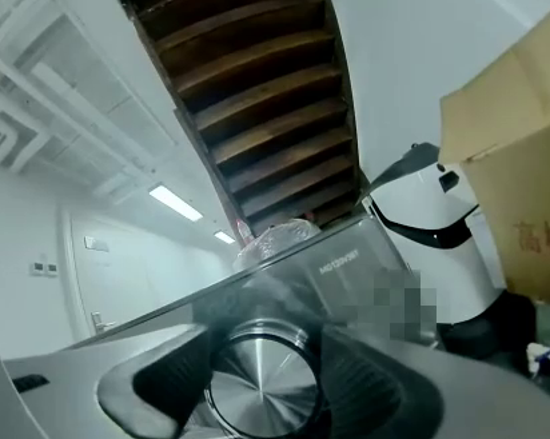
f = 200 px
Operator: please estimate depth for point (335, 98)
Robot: 1.52 m.
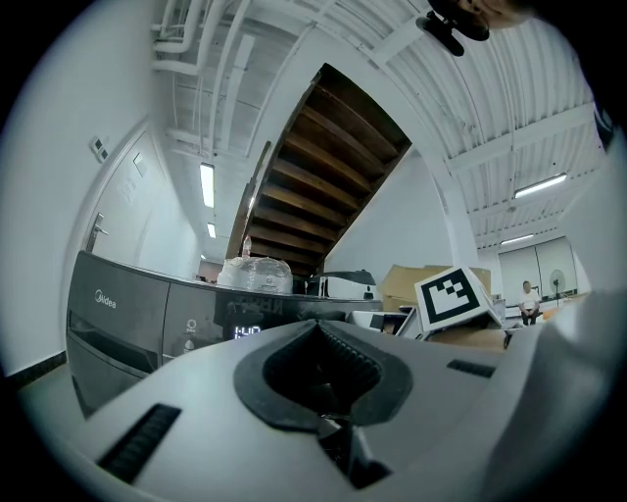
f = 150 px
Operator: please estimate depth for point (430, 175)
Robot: 1.21 m.
